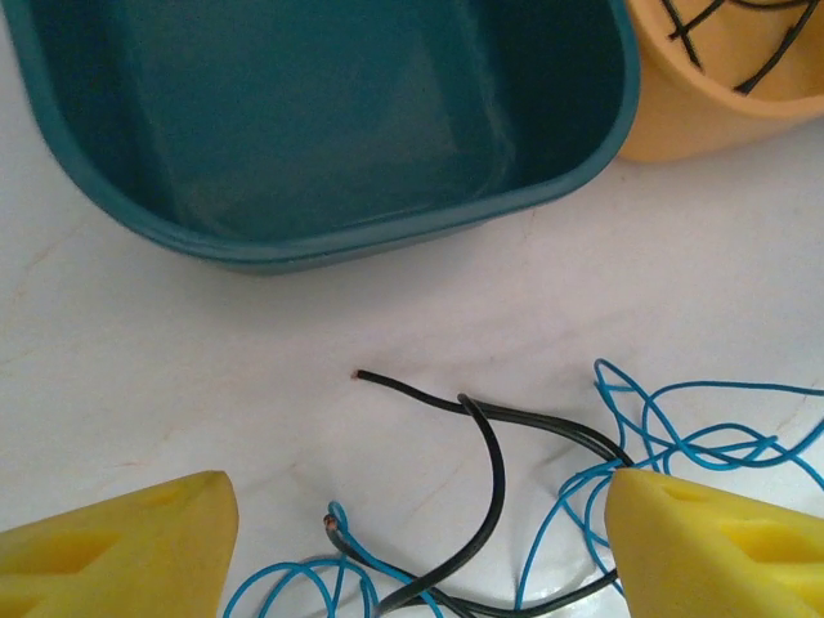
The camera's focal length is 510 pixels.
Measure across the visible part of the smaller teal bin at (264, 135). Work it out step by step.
Actual size ≈ 14.8 cm
Opposite edges: (44, 136), (625, 136)
Size in pixels = 625 - 44 = 581 px
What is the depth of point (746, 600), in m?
0.056
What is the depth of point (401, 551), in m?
0.176
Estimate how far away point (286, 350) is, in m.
0.177
